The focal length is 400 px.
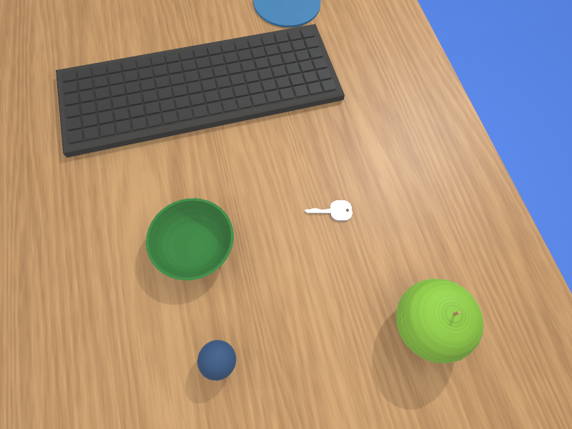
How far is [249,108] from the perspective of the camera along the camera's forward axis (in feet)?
1.692

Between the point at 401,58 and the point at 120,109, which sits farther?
the point at 401,58

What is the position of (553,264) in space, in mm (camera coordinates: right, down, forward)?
(310, 58, 466)

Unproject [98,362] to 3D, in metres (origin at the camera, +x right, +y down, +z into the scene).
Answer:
(-0.189, 0.149, 0.407)

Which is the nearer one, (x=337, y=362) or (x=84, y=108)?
(x=337, y=362)

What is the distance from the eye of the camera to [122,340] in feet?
1.363

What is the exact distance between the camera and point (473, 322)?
367 mm

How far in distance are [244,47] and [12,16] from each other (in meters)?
0.341

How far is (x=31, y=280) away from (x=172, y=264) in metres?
0.152

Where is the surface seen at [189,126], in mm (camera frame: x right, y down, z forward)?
(-121, -109, 503)

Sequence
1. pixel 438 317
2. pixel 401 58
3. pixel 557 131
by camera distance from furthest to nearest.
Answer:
pixel 557 131 → pixel 401 58 → pixel 438 317

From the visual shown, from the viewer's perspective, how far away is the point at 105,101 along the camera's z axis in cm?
50.7

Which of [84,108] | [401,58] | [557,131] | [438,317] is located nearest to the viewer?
[438,317]

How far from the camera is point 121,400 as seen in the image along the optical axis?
394mm

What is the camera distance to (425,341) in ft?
1.210

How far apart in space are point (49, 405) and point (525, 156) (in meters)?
1.619

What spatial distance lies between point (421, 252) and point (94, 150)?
0.410 metres

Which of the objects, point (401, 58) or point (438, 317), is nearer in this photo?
point (438, 317)

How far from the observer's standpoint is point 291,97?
1.710ft

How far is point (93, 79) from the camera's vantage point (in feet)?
1.714

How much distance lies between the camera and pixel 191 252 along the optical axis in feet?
1.476

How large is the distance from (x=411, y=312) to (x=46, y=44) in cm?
58.6

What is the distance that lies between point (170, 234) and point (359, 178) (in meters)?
0.235
